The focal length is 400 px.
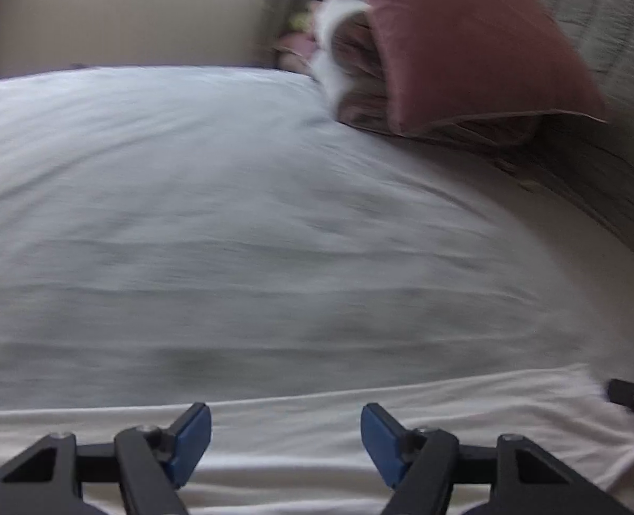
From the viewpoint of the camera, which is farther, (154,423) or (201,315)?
(201,315)

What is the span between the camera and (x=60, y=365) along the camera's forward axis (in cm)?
19.5

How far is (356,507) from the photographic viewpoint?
0.552ft

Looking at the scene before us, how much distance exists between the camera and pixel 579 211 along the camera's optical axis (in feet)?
2.12

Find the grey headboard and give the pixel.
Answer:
(632, 120)

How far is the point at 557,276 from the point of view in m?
0.43

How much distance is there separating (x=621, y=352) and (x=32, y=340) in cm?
54.8

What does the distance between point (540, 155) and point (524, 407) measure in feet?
2.54

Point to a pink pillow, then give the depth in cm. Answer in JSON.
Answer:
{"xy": [463, 35], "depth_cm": 55.5}

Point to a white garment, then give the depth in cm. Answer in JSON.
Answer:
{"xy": [289, 437], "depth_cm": 19.7}

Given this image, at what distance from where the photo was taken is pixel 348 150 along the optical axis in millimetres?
613

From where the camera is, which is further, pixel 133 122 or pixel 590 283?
pixel 133 122

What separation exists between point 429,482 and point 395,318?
0.23 m

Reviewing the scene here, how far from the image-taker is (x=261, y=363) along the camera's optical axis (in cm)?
23.6

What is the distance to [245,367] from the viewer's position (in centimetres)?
23.0

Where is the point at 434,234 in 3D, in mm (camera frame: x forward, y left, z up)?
(429, -131, 28)

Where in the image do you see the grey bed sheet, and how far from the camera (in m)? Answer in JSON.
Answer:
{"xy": [183, 220], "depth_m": 0.355}

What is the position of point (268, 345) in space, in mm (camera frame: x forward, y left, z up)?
(250, 31, -56)

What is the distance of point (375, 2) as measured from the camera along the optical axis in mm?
646

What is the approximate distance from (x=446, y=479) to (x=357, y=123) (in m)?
0.76

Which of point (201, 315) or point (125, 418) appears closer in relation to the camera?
point (125, 418)
